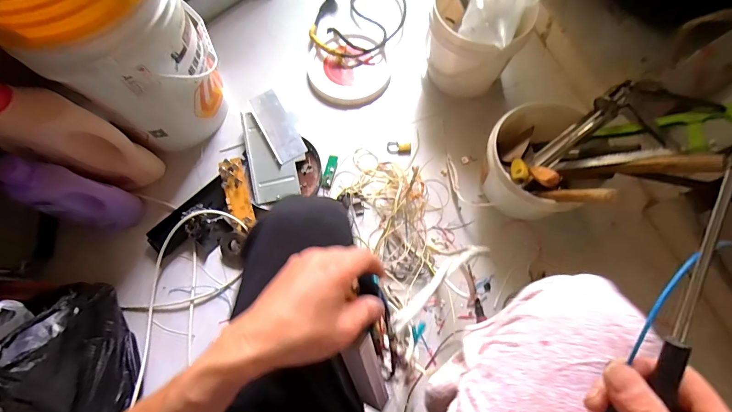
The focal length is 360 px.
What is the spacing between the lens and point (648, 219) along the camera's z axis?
2.574 ft

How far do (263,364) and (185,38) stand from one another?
0.695m

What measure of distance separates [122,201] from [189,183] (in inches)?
5.87

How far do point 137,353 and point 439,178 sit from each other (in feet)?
2.452

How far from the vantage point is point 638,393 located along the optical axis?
0.231 metres

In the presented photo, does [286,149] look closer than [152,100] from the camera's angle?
No

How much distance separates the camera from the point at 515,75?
37.13 inches

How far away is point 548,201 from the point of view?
2.249 feet

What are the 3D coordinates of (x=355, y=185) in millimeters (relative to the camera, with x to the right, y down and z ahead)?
(-25, -50, 857)

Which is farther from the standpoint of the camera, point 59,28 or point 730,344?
point 730,344

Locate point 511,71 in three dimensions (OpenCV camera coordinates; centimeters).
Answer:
(37.9, -35.1, 93.6)

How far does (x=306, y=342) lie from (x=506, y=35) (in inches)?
27.66

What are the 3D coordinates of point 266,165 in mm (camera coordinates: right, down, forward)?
(-238, -97, 857)

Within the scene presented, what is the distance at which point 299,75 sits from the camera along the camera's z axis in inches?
37.19

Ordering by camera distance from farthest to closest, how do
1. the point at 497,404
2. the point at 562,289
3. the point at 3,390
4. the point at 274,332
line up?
the point at 3,390 → the point at 562,289 → the point at 497,404 → the point at 274,332

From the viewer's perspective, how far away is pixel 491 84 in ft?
2.955

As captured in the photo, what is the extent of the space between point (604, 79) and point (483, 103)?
0.974 feet

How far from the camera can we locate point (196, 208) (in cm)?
81.5

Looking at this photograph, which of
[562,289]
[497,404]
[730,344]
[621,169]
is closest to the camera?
[497,404]

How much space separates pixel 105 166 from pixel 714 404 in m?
0.972

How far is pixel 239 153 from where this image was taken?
34.40 inches

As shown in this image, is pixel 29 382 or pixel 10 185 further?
pixel 10 185

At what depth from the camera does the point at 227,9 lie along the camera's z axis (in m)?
0.994
